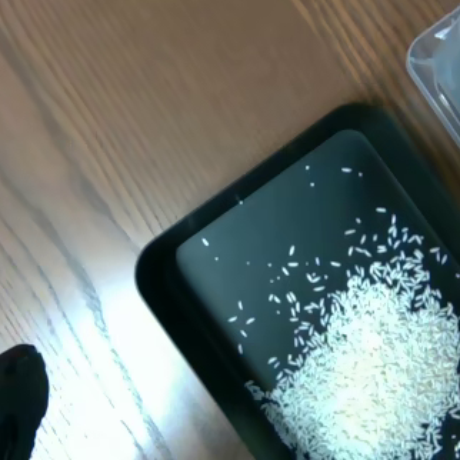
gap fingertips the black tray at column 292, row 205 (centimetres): 23.1
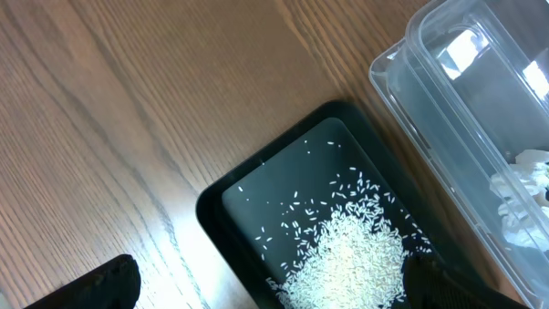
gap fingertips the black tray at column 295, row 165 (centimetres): 23.1
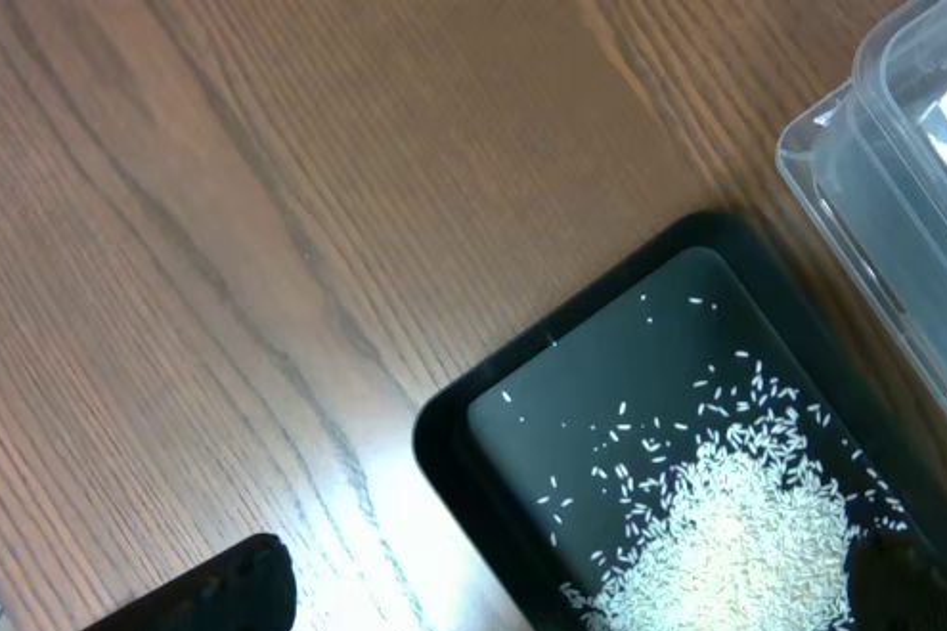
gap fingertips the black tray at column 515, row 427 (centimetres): 23.1
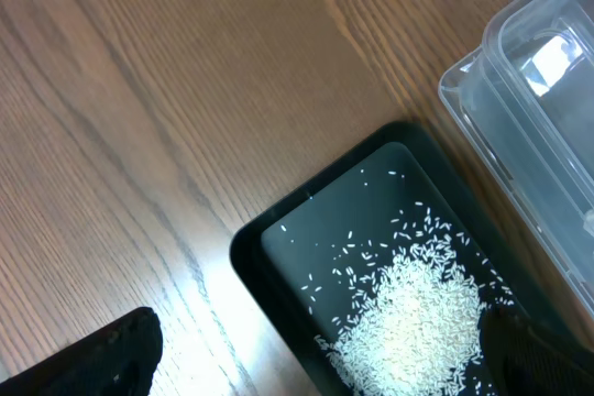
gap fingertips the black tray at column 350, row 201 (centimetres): 23.0
